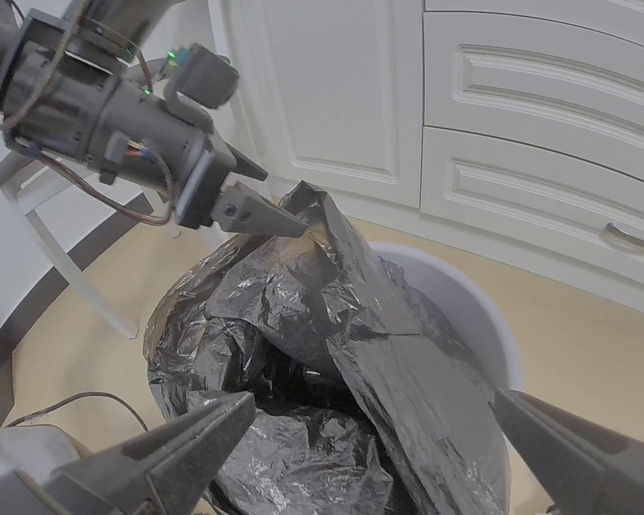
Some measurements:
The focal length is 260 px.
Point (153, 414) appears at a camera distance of 40cm.
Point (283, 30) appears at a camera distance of 43cm.
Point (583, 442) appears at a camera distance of 4cm.
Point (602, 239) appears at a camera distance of 28cm.
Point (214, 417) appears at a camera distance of 7cm.
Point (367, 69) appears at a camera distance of 39cm.
